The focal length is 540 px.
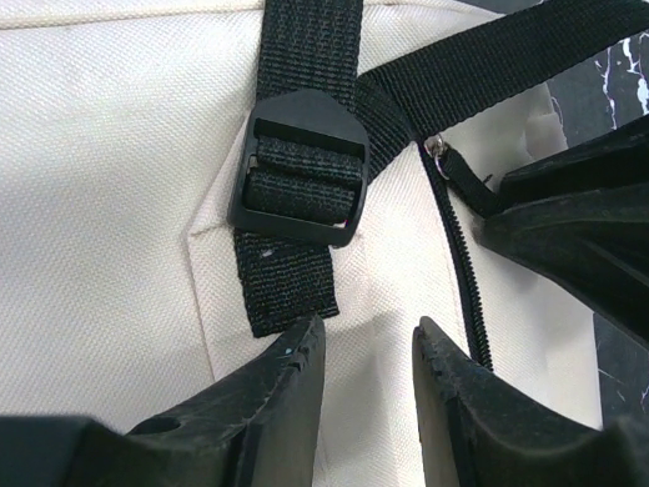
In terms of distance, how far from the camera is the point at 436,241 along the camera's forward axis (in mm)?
162

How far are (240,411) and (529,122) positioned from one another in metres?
0.16

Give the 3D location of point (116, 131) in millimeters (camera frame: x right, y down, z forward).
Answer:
(-48, -26, 131)

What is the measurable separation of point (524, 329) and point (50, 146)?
6.22 inches

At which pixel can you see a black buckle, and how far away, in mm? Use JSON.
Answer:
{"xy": [300, 164], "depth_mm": 129}

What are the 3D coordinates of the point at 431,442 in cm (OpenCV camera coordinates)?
(2.1, 3.8, 10.1)

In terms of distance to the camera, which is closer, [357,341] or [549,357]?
[357,341]

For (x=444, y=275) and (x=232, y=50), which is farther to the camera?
(x=444, y=275)

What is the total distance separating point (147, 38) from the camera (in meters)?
0.13

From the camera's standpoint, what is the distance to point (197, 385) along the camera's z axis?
0.14m

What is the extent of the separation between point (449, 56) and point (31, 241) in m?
0.12

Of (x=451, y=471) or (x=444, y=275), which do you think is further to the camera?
(x=444, y=275)

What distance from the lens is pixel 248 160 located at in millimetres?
129

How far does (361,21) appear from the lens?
0.468 ft

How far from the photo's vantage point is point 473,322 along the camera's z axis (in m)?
0.17

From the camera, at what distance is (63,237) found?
12.8 cm

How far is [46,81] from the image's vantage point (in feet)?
0.41

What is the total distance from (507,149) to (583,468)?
0.17 meters
